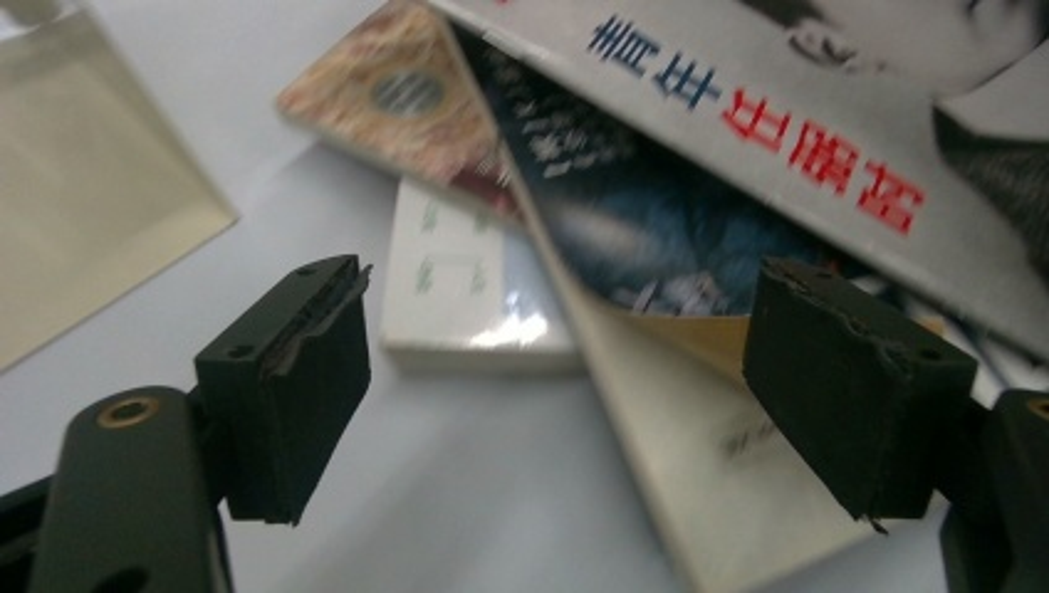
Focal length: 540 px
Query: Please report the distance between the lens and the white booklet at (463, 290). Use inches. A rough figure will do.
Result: Approximately 6 inches.
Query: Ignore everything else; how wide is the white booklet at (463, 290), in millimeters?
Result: Approximately 45 millimeters.
